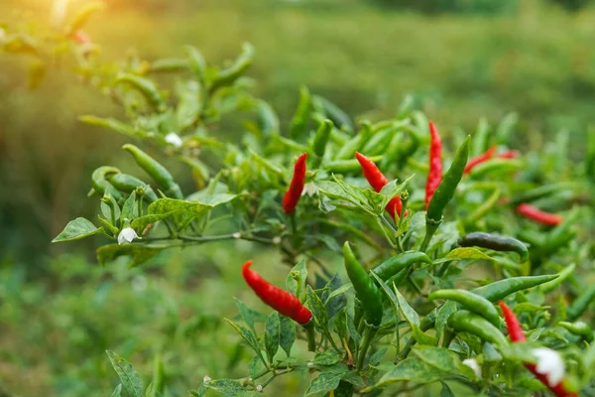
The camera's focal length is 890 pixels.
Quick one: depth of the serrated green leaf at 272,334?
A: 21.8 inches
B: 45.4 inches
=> A
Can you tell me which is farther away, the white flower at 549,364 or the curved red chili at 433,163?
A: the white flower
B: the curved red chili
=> B
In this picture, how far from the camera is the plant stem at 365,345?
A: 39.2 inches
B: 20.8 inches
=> B
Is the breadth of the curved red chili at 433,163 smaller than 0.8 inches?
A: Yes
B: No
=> A
